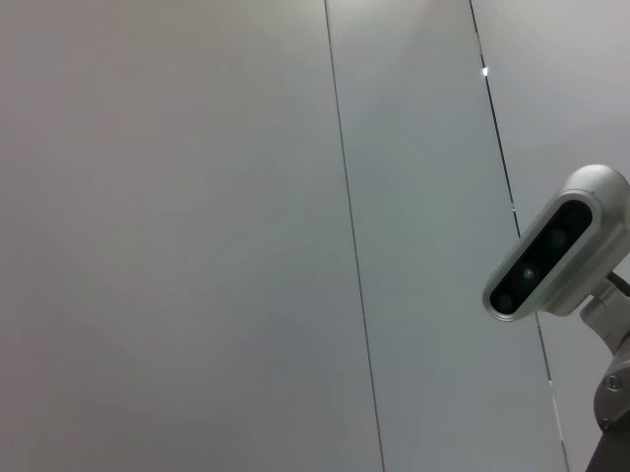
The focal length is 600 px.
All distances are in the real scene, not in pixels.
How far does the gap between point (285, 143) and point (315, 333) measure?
208 millimetres

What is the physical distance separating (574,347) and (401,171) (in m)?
0.368

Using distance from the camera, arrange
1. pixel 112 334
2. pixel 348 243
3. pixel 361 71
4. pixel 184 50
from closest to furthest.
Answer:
pixel 112 334, pixel 184 50, pixel 348 243, pixel 361 71

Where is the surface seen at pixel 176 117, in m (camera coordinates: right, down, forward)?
(-0.124, -0.114, 0.565)

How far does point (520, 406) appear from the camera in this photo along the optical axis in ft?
2.677

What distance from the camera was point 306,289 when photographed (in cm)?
61.9

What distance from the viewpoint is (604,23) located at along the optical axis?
2.712 feet

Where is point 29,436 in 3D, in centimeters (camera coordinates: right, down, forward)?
(-19.4, 13.7, 42.0)

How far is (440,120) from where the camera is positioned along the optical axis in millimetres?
860

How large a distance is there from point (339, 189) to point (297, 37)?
18.6cm

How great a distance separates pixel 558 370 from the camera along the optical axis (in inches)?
34.56

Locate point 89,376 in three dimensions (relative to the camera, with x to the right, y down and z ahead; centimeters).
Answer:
(-16.5, 10.4, 45.5)

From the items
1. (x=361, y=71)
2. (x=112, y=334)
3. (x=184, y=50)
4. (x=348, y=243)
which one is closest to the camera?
(x=112, y=334)

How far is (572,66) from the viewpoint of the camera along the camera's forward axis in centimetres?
86.0

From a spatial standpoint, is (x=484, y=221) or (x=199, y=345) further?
(x=484, y=221)

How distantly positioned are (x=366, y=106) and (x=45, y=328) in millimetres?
475

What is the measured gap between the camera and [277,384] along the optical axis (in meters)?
0.564

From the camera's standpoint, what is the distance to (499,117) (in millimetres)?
941

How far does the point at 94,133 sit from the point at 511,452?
2.078ft

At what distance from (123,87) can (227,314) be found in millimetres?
224

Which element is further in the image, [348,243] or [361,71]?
[361,71]

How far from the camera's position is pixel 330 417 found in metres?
0.597
